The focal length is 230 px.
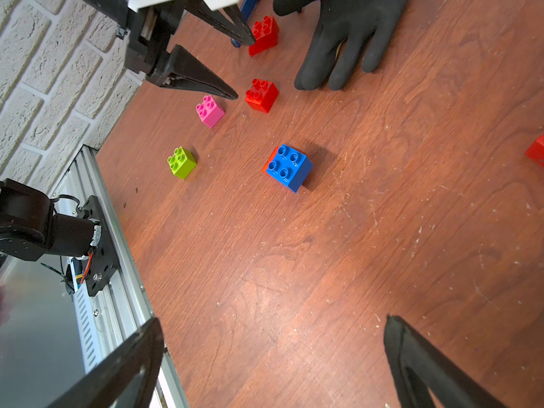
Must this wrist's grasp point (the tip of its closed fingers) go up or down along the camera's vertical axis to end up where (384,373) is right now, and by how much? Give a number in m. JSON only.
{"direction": "down", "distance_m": 0.066}

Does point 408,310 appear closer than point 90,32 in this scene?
Yes

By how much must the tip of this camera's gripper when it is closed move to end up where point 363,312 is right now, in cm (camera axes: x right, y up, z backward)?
(7.1, -3.2, -8.8)

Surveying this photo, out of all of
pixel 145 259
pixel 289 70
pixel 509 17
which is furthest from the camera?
pixel 145 259

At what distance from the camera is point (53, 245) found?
1.175 feet

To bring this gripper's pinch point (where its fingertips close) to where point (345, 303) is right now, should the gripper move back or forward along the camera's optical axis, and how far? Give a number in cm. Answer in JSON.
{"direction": "forward", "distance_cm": 9.6}

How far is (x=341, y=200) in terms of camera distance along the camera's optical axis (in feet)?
0.709

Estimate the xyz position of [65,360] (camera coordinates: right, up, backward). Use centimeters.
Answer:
(-32.3, -22.9, -36.7)

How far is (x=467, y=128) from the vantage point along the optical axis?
7.05 inches

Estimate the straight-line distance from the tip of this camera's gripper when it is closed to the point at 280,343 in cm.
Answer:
13.5

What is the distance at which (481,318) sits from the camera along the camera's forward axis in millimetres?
148

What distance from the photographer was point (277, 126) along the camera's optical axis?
279 millimetres

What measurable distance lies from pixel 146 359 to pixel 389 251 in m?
0.174

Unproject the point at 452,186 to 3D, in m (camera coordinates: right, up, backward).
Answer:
(0.139, 0.013, -0.175)

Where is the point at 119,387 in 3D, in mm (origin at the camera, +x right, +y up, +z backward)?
(-45, -51, -69)

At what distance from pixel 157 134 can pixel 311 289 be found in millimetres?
384

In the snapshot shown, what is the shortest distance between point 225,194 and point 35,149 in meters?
0.566

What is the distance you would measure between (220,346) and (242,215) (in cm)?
13.1

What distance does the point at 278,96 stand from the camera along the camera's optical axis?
291 mm

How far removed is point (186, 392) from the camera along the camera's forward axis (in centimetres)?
24.9

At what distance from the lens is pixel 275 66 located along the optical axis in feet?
1.020

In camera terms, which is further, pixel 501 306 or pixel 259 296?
pixel 259 296

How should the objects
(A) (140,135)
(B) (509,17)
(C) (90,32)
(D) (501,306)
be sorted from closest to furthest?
(D) (501,306)
(B) (509,17)
(A) (140,135)
(C) (90,32)

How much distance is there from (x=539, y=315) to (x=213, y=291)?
26.4 centimetres

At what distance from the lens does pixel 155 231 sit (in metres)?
0.350

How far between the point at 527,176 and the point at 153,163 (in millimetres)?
460
